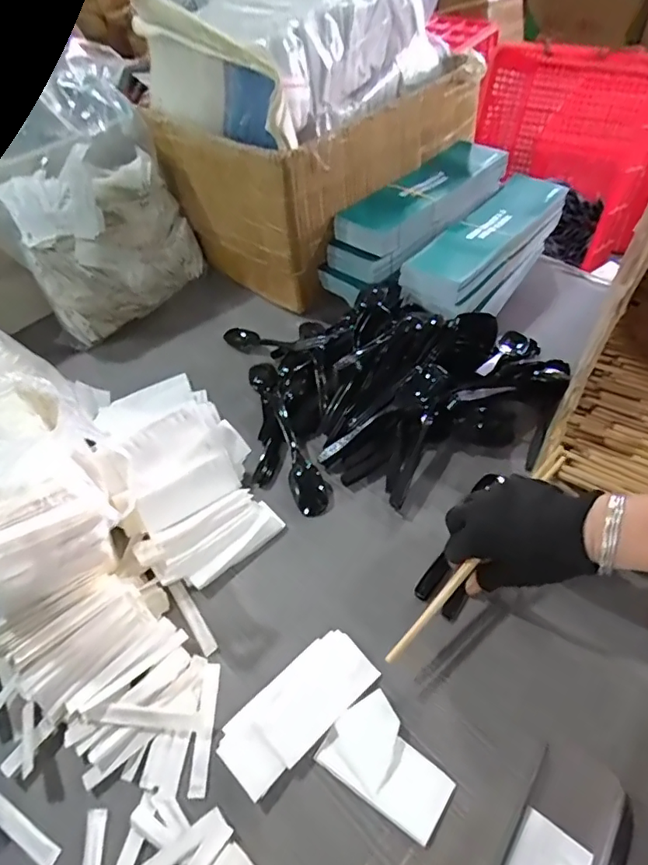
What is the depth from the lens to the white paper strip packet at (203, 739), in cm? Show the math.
Edge pixels: (212, 663), (196, 799)
Real size across the view ≈ 10.5 cm
Apparent size = √((212 − 196)² + (799 − 663)²) = 137 px
Focal length ≈ 530 px
Depth = focal length × real size ÷ apparent size = 530 × 10.5 ÷ 137 = 40.6 cm
